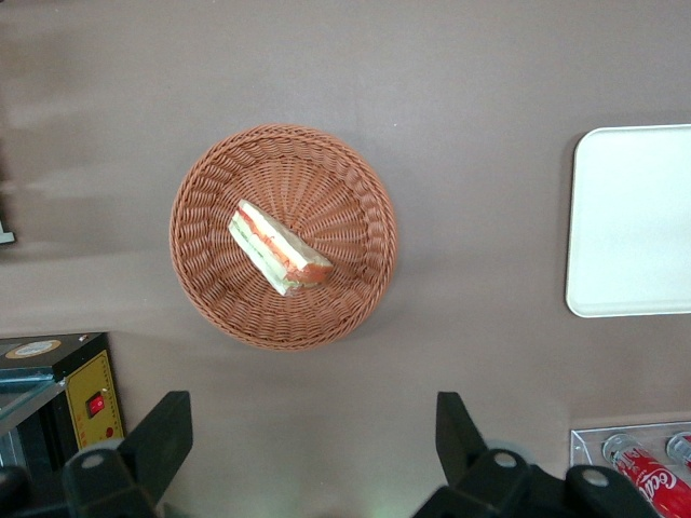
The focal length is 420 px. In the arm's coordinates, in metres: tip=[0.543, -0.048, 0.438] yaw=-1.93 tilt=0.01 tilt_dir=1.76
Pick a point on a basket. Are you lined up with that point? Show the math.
Basket: at (326, 200)
Where the gripper would land: (340, 249)
Error right in the picture ≈ -0.018 m
Error up in the picture ≈ 0.068 m
Picture right, in the arm's axes = (cos(yaw), sin(yaw)) = (cos(-1.93), sin(-1.93)) = (-0.352, -0.936)
Picture up, in the arm's axes = (-sin(yaw), cos(yaw)) = (0.936, -0.352)
Move = error right × picture right + error up × picture up = -0.018 × (-0.352, -0.936) + 0.068 × (0.936, -0.352) = (0.070, -0.007) m
Target = tip + move = (0.543, -0.048) + (0.070, -0.007) = (0.613, -0.055) m
Length of the move = √(0.070² + (-0.007)²) = 0.070 m
Lined up (within 0.02 m)? 0.070 ≥ 0.02, so no
